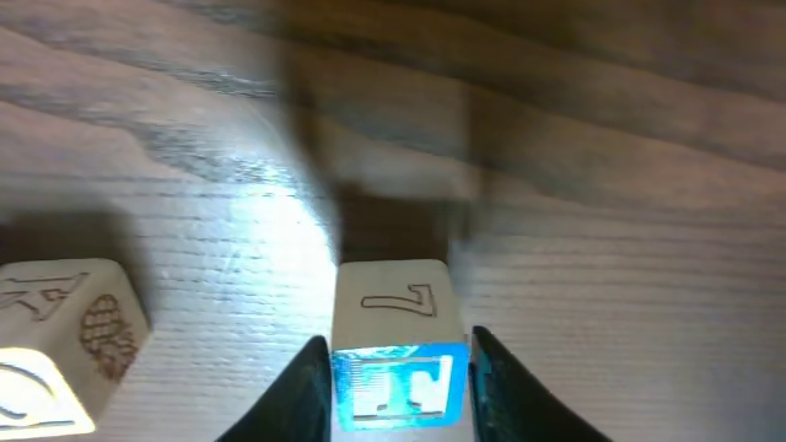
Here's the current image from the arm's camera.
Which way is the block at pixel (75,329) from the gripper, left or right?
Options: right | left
left

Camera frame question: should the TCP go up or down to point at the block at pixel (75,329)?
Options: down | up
up

